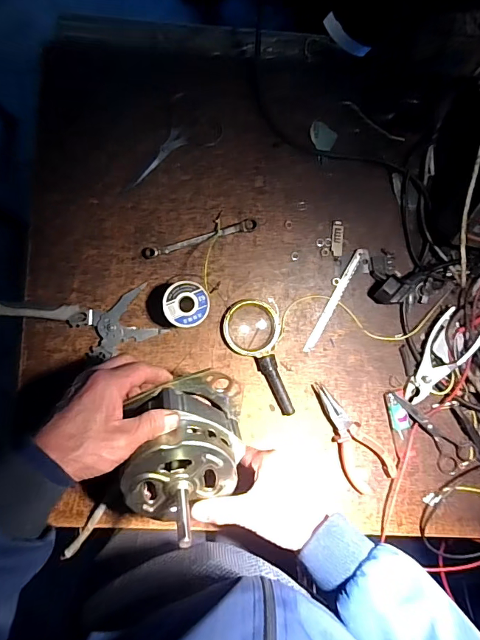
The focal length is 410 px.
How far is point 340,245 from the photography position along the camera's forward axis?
0.522 m

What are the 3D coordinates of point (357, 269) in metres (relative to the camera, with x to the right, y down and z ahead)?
(0.149, -0.065, 0.526)

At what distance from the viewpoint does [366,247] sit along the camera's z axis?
52.7 centimetres

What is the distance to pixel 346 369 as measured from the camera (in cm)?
53.2

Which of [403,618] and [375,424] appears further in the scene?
[375,424]

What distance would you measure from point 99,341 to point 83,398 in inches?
6.53

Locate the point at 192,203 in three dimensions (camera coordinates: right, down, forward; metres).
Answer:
(-0.059, -0.146, 0.507)

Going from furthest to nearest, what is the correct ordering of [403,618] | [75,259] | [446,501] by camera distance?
1. [446,501]
2. [75,259]
3. [403,618]

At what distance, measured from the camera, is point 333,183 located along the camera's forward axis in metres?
0.526

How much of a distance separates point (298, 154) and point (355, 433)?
0.356 metres

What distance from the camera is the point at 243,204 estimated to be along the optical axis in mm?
514

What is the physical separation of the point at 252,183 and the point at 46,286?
28.5cm

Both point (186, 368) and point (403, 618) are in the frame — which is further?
point (186, 368)

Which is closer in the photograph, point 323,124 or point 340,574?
point 340,574

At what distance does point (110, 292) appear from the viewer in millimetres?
498

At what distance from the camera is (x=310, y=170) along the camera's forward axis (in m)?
0.521

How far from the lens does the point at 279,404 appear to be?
0.515 meters

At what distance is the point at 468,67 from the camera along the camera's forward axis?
16.97 inches

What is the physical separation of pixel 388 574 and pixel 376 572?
1.1 cm

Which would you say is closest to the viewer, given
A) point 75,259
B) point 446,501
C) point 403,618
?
point 403,618

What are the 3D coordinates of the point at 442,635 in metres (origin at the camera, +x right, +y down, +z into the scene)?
(0.157, 0.245, 0.338)

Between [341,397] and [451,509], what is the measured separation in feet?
0.673

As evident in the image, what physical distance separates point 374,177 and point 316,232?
4.08 inches
